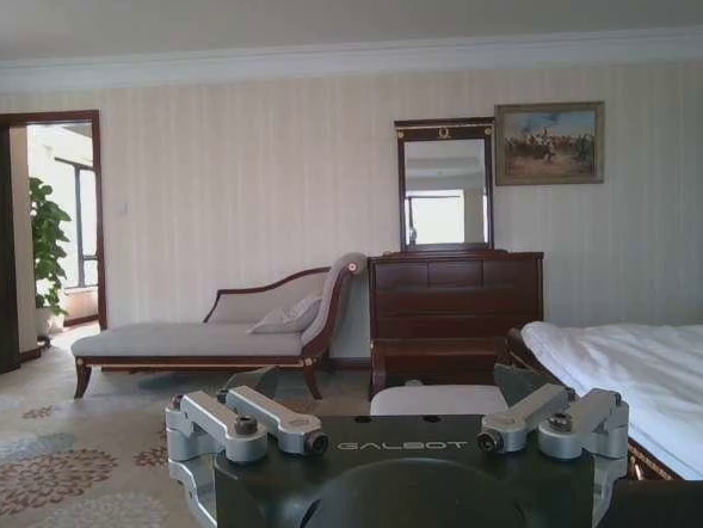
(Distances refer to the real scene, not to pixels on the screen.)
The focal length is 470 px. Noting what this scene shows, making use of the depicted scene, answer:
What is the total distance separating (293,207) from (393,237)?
803 millimetres

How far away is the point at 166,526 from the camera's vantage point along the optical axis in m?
1.58

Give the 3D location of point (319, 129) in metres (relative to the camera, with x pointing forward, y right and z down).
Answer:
(3.623, -0.245, -1.027)

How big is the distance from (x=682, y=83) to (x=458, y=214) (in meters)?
1.92

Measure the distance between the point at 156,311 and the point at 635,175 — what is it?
149.87 inches

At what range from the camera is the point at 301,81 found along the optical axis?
142.54 inches

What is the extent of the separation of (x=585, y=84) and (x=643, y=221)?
3.693 feet

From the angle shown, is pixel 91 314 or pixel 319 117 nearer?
pixel 319 117

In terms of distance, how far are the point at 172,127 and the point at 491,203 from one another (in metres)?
2.51

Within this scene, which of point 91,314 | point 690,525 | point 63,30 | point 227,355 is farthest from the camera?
point 91,314

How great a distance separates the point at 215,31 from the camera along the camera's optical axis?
3.34 m

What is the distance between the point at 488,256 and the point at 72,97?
337.7cm

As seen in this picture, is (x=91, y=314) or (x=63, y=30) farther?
(x=91, y=314)

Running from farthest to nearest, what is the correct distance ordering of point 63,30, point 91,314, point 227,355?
point 91,314
point 63,30
point 227,355

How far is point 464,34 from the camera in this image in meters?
3.42

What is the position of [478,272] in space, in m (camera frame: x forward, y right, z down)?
(3.105, 0.838, 0.060)

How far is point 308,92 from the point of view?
3.62 meters

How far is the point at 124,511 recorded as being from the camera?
5.519ft

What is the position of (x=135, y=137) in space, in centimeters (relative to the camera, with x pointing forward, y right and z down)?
(368.4, -167.4, -97.6)

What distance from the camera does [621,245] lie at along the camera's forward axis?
350.5cm

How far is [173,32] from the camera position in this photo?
3350 millimetres

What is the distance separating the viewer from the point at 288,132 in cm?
363.5
